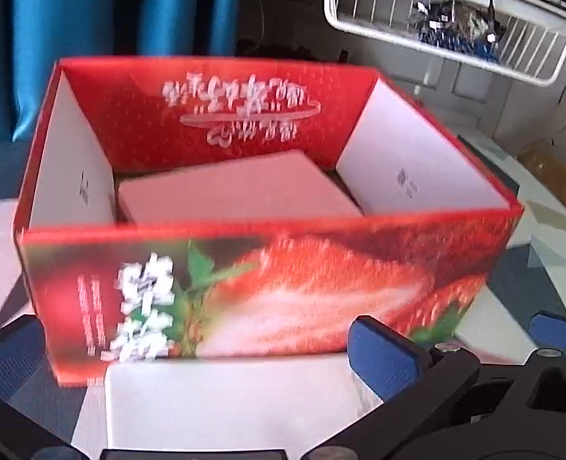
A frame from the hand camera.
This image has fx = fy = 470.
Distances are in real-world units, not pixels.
Quick check: how far is the spot at x=502, y=206 from the spot at x=422, y=431?
Answer:
24.6 centimetres
Quick check: how far is the spot at x=109, y=123 from the spot at x=63, y=110?
Answer:
7.2 centimetres
Quick check: how far is the spot at x=311, y=301 from the spot at x=236, y=96?
Answer:
21.0 centimetres
Which is the far one, the spot at x=63, y=110 or the spot at x=422, y=431?
Answer:
the spot at x=63, y=110
How far is the spot at x=236, y=96 from me, looking through this camera?
Answer:
39.0 centimetres
depth from camera for the spot at x=109, y=123
Answer:
36.7 centimetres
